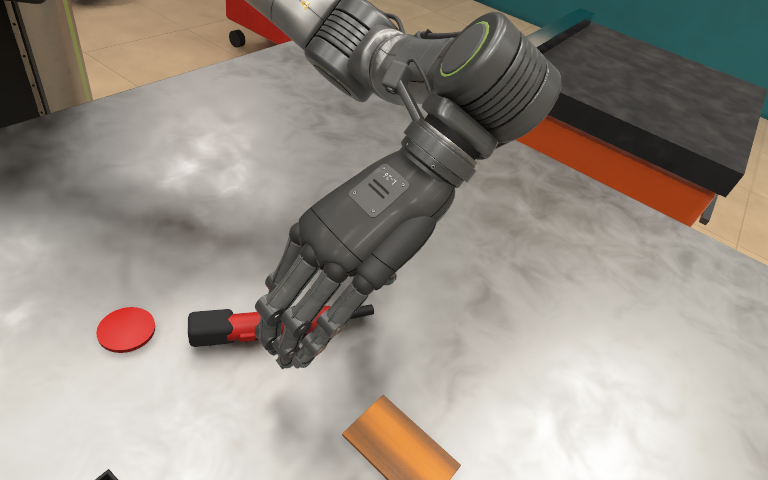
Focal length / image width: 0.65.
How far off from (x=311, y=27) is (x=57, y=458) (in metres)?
0.536

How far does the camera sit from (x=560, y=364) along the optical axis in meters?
0.587

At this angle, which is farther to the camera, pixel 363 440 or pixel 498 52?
pixel 363 440

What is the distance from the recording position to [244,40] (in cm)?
279.6

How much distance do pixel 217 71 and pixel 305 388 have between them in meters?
0.682

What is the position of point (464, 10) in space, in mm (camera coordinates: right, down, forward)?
(644, -1835, 4023)

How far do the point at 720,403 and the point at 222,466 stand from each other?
1.817ft

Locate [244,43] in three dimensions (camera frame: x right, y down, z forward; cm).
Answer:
(-77.9, -109.8, 281.1)

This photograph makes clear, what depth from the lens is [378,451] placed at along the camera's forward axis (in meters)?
0.469

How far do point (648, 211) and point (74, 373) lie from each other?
0.856 m

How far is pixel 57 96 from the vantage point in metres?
1.014

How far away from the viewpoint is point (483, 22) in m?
0.370

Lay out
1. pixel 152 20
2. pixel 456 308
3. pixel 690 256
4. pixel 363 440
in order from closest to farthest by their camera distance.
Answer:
pixel 363 440 < pixel 456 308 < pixel 690 256 < pixel 152 20

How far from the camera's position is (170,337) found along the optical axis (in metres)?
0.521

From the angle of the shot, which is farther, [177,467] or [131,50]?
[131,50]

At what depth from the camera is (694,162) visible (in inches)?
34.76

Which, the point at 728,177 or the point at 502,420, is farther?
the point at 728,177

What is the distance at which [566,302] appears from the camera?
2.176 ft

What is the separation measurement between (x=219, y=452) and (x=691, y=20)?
412.3 cm

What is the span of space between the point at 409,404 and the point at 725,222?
248.9 cm

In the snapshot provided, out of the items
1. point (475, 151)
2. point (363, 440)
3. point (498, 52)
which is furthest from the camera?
point (363, 440)

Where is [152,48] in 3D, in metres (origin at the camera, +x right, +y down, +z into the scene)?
(-1.215, -1.005, 2.641)

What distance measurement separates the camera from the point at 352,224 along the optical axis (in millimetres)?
382
